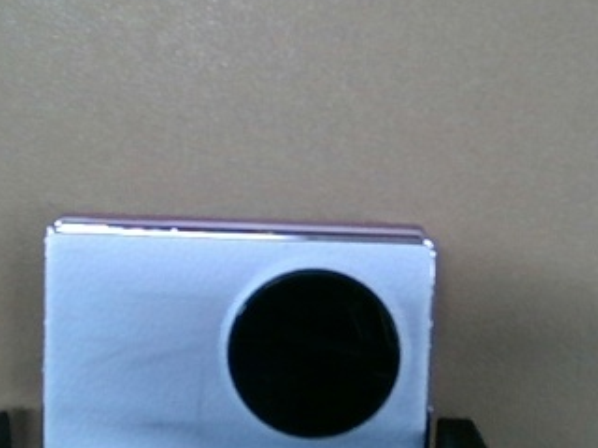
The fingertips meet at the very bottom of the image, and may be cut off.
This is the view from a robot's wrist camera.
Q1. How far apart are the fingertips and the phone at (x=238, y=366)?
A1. roughly 37 millimetres

